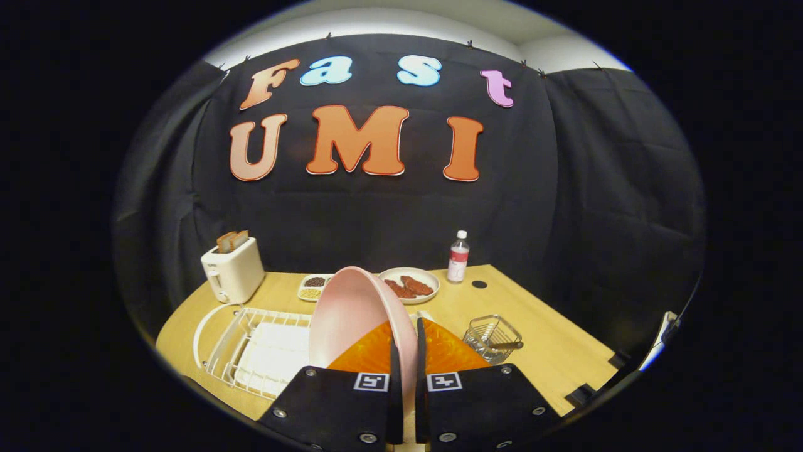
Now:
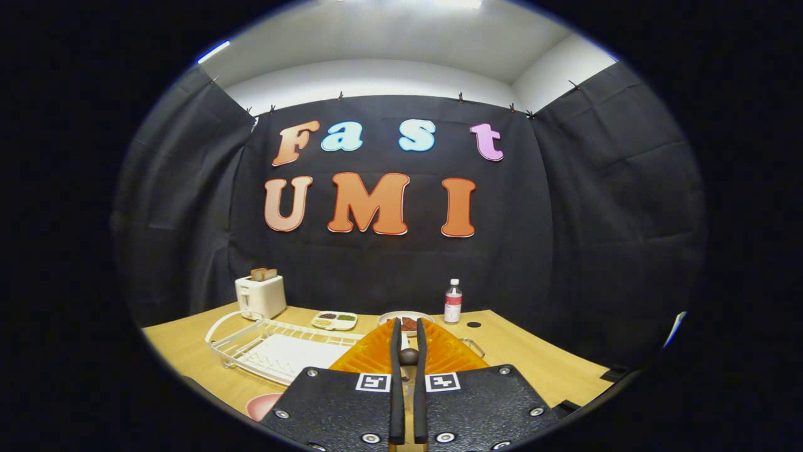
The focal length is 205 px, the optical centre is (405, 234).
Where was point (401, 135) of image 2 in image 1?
[400, 69]
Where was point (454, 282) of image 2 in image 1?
[461, 235]
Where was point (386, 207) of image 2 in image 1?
[379, 143]
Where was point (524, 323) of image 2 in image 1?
[516, 279]
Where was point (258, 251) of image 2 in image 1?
[226, 208]
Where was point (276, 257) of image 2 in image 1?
[246, 212]
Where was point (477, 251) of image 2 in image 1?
[481, 198]
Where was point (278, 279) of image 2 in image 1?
[251, 242]
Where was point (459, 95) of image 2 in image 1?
[468, 42]
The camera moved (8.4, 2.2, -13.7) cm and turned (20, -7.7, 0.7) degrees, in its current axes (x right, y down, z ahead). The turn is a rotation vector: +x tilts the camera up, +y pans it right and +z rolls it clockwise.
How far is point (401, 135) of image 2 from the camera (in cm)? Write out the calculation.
In image 1: (400, 69)
Lens distortion: too large to triangulate
Estimated depth: about 92.3 cm
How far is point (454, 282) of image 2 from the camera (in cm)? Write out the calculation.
In image 1: (461, 235)
Lens distortion: too large to triangulate
Estimated depth: about 69.6 cm
